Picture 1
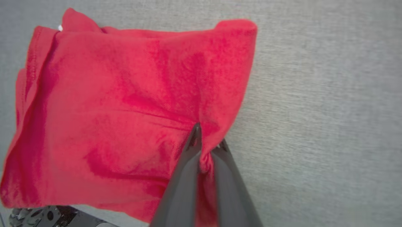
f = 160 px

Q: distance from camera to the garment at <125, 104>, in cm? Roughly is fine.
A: 14 centimeters
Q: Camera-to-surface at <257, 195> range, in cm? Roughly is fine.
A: 12 centimeters
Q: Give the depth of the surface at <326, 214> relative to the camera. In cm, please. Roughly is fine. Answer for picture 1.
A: 11 centimeters
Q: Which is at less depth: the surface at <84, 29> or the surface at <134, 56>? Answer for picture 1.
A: the surface at <134, 56>
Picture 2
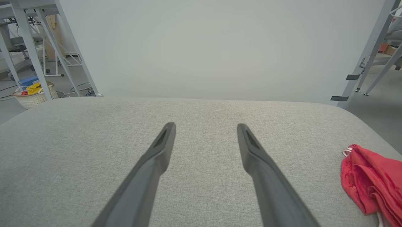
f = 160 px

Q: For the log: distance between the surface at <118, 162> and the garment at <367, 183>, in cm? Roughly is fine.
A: 41 centimeters
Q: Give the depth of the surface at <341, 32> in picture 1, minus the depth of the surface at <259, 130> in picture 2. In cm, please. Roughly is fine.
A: -23 centimeters
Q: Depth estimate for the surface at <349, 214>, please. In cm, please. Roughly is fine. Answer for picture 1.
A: 11 centimeters
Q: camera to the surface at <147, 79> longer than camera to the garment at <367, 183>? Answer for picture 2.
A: yes
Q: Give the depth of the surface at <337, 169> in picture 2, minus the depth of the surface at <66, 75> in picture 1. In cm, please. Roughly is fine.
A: 11 centimeters
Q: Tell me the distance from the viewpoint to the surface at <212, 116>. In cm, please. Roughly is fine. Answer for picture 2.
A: 40 centimeters
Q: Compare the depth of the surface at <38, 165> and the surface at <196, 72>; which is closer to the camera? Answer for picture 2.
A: the surface at <38, 165>
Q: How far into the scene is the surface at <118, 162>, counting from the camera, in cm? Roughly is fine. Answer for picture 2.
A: 28 centimeters
